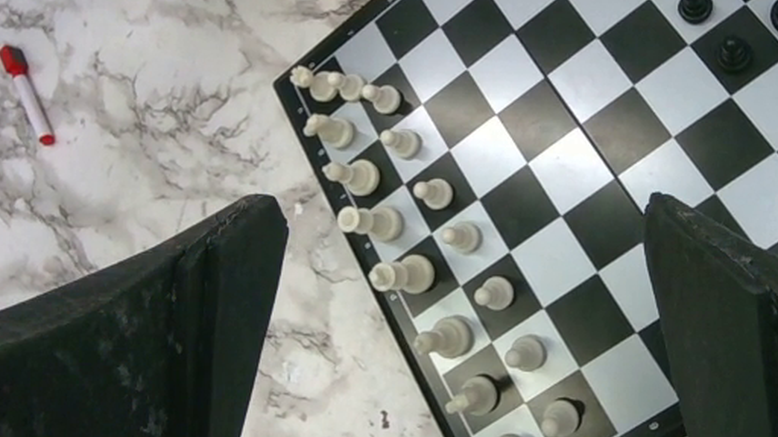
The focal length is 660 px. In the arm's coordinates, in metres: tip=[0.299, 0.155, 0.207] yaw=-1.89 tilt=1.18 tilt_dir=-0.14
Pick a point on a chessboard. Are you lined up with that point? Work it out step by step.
Chessboard: at (638, 43)
Going straight down, the gripper lands at: (621, 258)
Gap right in the picture ≈ 0.016 m
Gap up in the picture ≈ 0.102 m
Picture right, in the arm's axes = (cos(yaw), sin(yaw)) = (cos(-1.89), sin(-1.89)) = (-0.314, -0.949)
Picture up, in the arm's axes = (-sin(yaw), cos(yaw)) = (0.949, -0.314)
Move = gap right × picture right + gap up × picture up = 0.016 × (-0.314, -0.949) + 0.102 × (0.949, -0.314) = (0.092, -0.047) m
New position = tip + move = (0.299, 0.155) + (0.092, -0.047) = (0.391, 0.108) m
Length of the move = √(0.092² + (-0.047)²) = 0.103 m
Lined up (within 0.02 m)? 0.103 ≥ 0.02, so no
